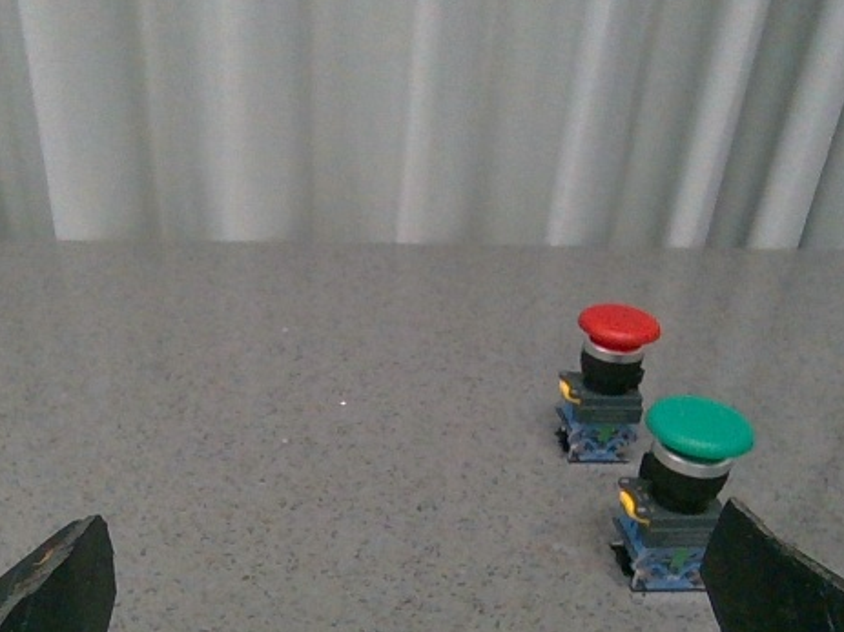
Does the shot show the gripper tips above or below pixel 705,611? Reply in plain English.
The gripper tips appear above pixel 705,611 in the shot.
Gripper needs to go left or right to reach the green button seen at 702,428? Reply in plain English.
For the green button seen at 702,428, it's right.
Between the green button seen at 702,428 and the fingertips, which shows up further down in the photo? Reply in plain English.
In the photo, the fingertips appear further down.
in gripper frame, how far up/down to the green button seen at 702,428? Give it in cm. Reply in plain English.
The TCP, moving up or down in the gripper's frame to center on the green button seen at 702,428, needs to go 8.1 centimetres down.
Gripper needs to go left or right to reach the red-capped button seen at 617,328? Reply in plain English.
For the red-capped button seen at 617,328, it's right.
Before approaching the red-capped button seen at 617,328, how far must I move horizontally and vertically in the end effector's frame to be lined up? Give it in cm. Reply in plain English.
You'd move 12.7 centimetres to the right and 8.1 centimetres down.
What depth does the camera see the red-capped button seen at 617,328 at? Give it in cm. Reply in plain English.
Depth: 34.4 centimetres.
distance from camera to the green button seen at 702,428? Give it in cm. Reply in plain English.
Its depth is about 27.0 centimetres.
